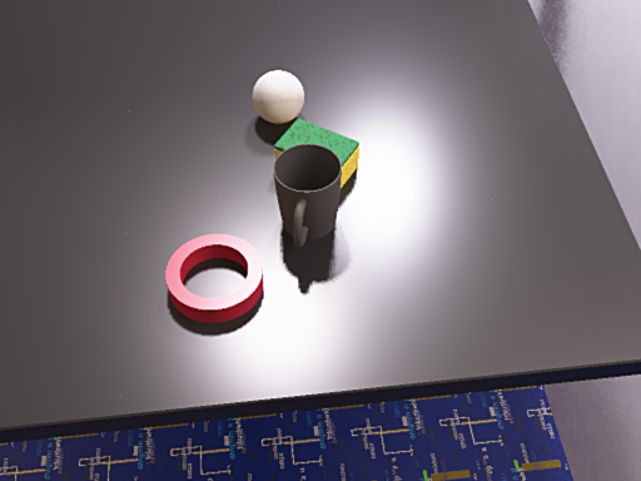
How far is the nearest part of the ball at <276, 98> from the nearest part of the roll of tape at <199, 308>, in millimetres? 198
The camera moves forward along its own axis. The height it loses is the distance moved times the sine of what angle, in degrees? 49
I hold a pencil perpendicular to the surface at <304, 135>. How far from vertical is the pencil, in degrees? 0
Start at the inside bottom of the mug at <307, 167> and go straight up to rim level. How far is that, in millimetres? 82
